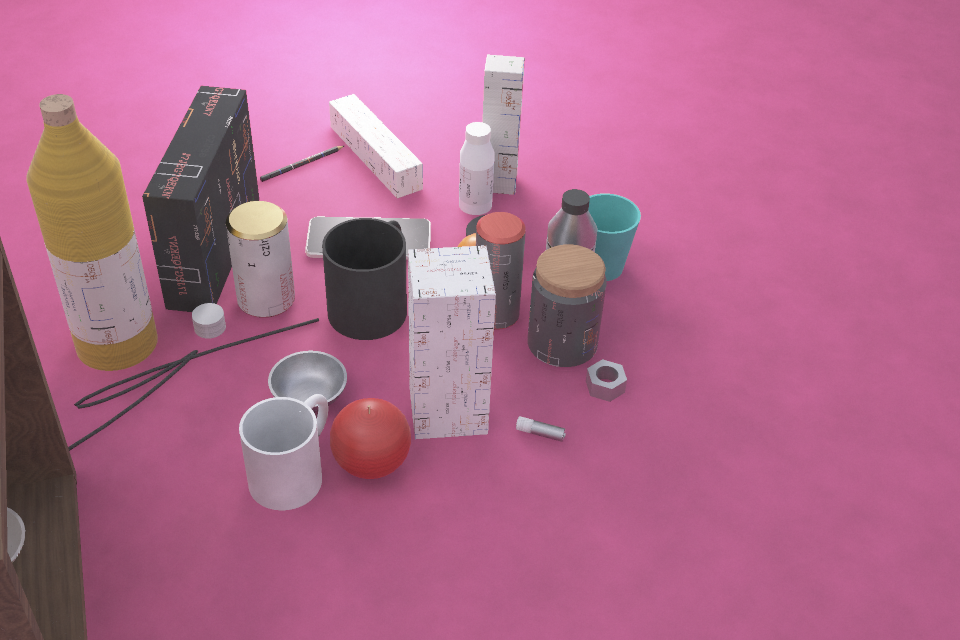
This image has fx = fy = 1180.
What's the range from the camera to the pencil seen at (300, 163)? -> 5.1ft
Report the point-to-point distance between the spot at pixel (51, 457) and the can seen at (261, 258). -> 1.0ft
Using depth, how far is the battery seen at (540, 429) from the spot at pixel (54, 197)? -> 1.7ft
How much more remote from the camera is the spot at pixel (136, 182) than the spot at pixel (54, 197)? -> 1.3ft
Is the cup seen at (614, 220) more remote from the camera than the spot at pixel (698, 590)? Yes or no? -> yes
